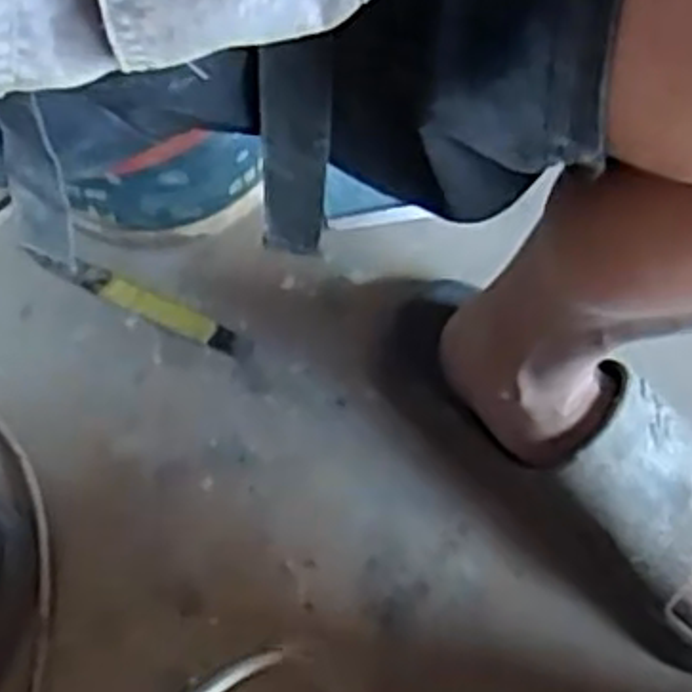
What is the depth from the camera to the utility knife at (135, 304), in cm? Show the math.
Edges: (26, 246), (240, 349)
Actual size across the view ≈ 15.8 cm
Size in the image = √((240 − 26)² + (349 − 246)²) = 237 px
Focal length ≈ 1120 px
Depth = focal length × actual size ÷ size in the image = 1120 × 15.8 ÷ 237 = 74.7 cm
